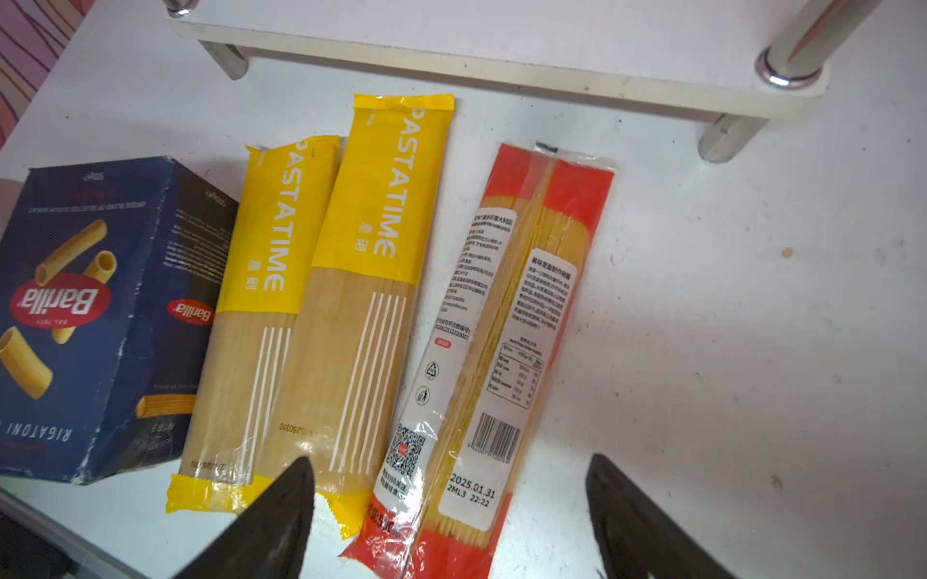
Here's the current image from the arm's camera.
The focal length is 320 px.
Input: If this picture were projected onto a translucent screen, which side would the yellow PASTATIME bag at (291,173) be on for someone watching from behind it: left or right?
Output: right
Input: If the two vertical halves of the frame changed places, would the yellow PASTATIME bag at (291,173) be found to the left of the centre line?
Output: no
Input: If this photo were rotated 90 degrees clockwise, would the rigatoni box at (114,246) end up nearer the bottom or top?
Output: top
